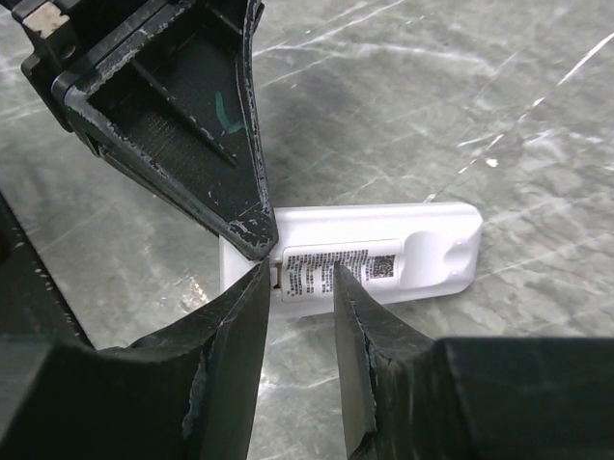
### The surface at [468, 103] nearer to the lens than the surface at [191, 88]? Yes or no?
No.

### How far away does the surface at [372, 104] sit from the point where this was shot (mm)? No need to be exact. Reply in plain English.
Close to 257 mm.

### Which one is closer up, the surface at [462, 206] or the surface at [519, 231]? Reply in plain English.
The surface at [462, 206], it seems.

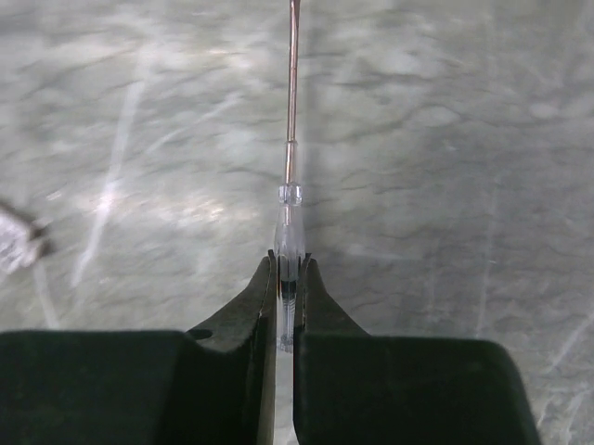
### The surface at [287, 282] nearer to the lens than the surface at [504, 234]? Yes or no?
Yes.

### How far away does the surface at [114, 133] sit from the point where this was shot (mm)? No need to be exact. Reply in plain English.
Close to 152 mm.

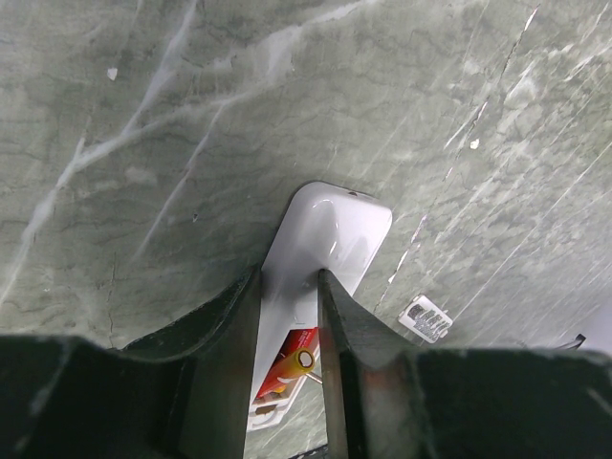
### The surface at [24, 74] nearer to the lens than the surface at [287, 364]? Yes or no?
Yes.

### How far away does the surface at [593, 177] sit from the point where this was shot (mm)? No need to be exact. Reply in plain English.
Close to 293 mm.

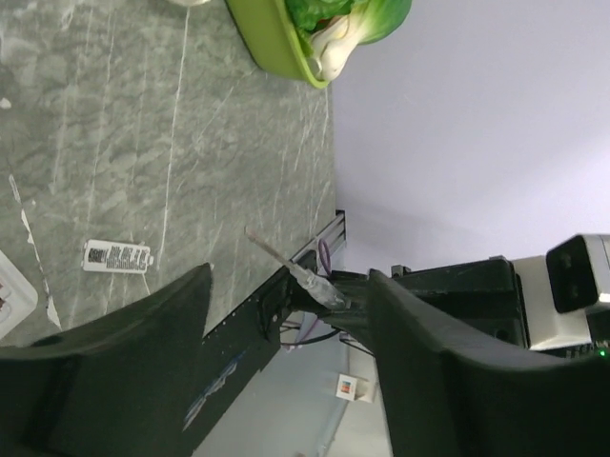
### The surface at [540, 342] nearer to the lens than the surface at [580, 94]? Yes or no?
Yes.

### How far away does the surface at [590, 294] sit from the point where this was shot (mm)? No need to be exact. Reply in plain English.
Close to 203 mm.

